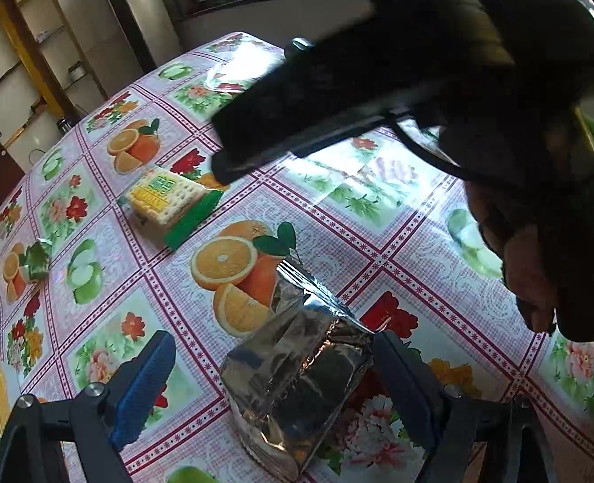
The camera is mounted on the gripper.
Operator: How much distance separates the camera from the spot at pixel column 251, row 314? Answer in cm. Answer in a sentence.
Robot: The spot at pixel column 251, row 314 is at a depth of 15.9 centimeters.
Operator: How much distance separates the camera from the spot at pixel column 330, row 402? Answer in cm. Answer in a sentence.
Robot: The spot at pixel column 330, row 402 is at a depth of 10.7 centimeters.
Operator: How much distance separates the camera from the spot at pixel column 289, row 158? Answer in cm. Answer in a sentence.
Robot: The spot at pixel column 289, row 158 is at a depth of 23.8 centimeters.
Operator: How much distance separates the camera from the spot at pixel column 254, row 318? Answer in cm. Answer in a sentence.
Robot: The spot at pixel column 254, row 318 is at a depth of 15.7 centimeters.
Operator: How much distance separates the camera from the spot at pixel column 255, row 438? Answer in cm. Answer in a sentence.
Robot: The spot at pixel column 255, row 438 is at a depth of 10.2 centimeters.
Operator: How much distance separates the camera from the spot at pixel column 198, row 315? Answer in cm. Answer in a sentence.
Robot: The spot at pixel column 198, row 315 is at a depth of 16.2 centimeters.
